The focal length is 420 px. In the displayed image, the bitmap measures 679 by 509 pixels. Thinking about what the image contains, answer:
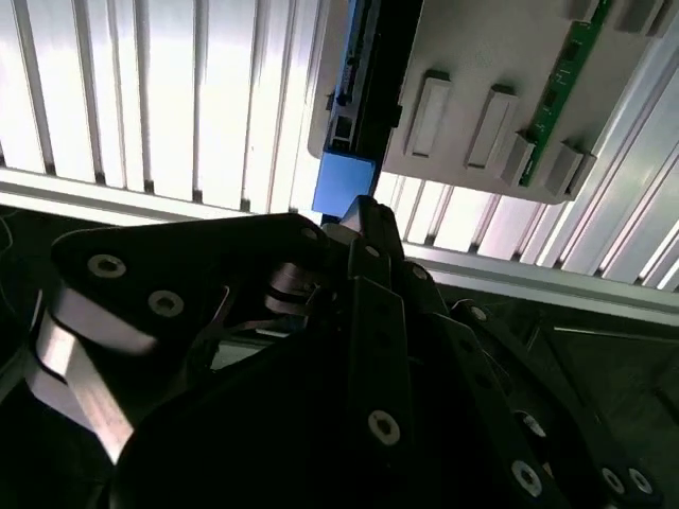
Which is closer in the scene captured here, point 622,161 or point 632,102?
point 632,102

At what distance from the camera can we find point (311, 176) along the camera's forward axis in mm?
335

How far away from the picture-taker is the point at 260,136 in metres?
0.319

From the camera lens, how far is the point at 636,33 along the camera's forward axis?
252 mm

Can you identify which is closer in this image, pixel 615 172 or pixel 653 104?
pixel 653 104

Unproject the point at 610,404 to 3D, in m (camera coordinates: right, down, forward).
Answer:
(0.931, 0.522, 1.421)

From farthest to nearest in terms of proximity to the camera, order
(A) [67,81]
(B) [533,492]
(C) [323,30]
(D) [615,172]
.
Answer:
(D) [615,172] → (A) [67,81] → (C) [323,30] → (B) [533,492]

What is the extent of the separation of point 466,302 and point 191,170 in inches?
10.85

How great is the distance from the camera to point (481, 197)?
13.32 inches

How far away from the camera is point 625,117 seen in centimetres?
29.8

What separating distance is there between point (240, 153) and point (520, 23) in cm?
21.4

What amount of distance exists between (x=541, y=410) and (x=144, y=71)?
31.9cm

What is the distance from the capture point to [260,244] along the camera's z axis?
10.1 centimetres

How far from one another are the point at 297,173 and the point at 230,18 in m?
0.116

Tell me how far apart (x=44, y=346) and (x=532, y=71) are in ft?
1.012

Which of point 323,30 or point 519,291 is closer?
point 323,30

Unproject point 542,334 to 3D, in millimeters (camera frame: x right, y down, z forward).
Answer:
(584, 236, 1194)

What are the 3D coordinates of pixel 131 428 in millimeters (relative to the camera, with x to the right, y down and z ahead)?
(-32, 28, 65)

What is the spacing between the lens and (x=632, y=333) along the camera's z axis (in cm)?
125.6

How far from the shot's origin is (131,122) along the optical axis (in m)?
0.316

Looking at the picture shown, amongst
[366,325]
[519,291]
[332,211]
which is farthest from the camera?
[519,291]

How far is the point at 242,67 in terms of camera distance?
29.3 cm

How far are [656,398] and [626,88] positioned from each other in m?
1.554
